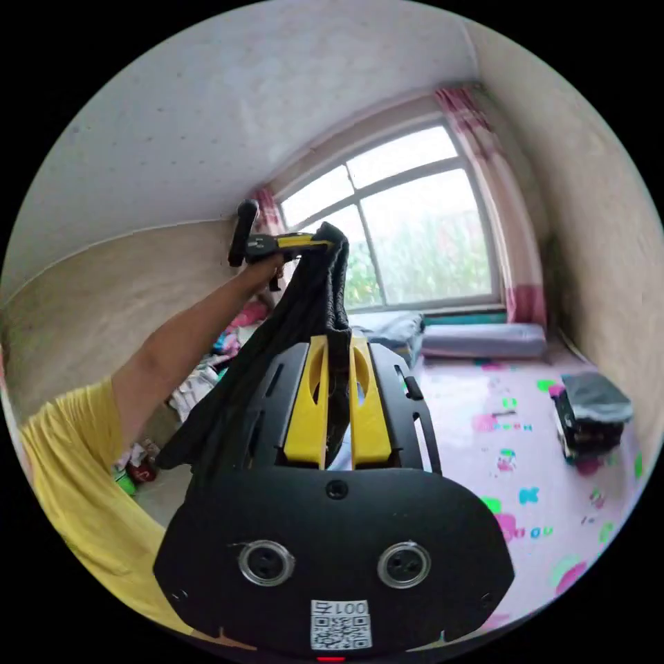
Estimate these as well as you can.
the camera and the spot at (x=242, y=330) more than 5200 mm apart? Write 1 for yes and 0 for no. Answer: 0
